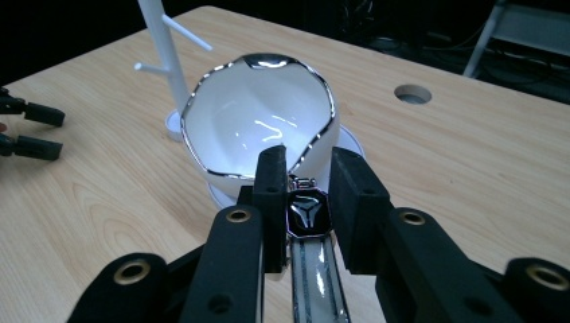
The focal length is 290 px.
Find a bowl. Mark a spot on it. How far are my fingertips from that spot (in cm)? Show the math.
Where the fingertips would meet: at (307, 178), depth ≈ 11.2 cm
Bowl: at (260, 106), depth ≈ 30.2 cm
Forward = object depth − fingertip depth = 30.2 − 11.2 = 19.0 cm
Right of the fingertips ≈ -3.4 cm
Down from the fingertips ≈ -6.2 cm
Straight-line distance = √(forward² + right² + down²) = √(19.0² + (-3.4)² + (-6.2)²) = 20.3 cm
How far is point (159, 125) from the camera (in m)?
0.383
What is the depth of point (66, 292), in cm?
23.9
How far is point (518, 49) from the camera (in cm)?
168.0
